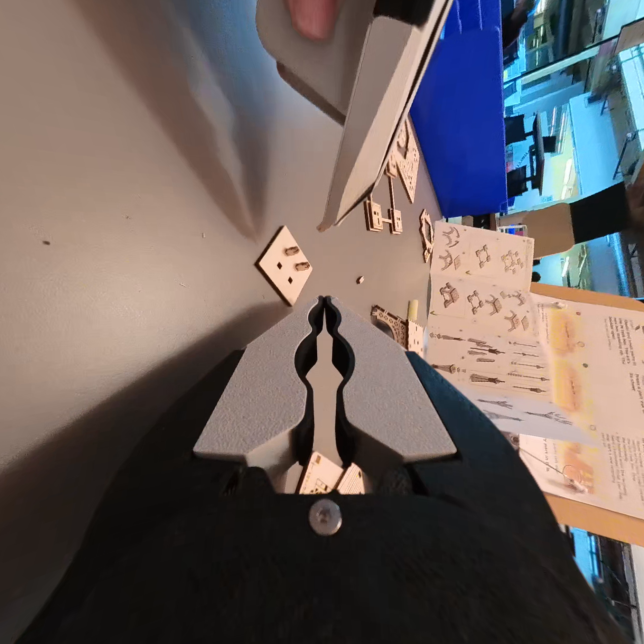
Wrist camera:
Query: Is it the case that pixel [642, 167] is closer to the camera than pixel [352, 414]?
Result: Nope.
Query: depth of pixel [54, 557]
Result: 8 cm.
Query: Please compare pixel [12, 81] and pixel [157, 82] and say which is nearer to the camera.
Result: Pixel [12, 81].
